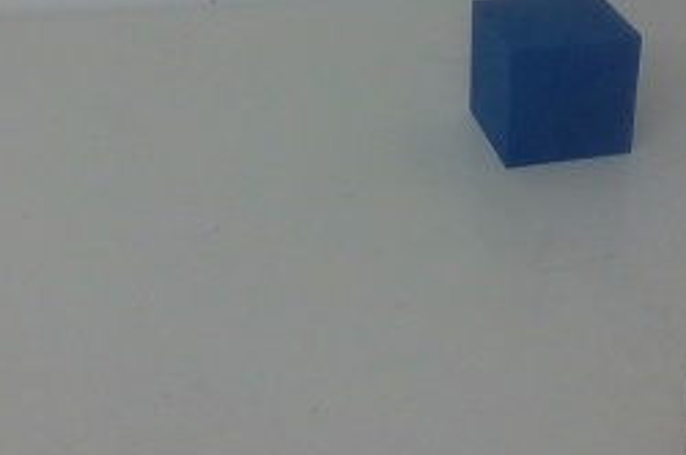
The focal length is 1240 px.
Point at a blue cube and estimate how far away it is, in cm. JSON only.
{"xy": [555, 75], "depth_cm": 46.6}
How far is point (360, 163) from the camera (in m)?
0.489
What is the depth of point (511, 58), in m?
0.459
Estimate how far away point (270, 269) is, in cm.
43.1
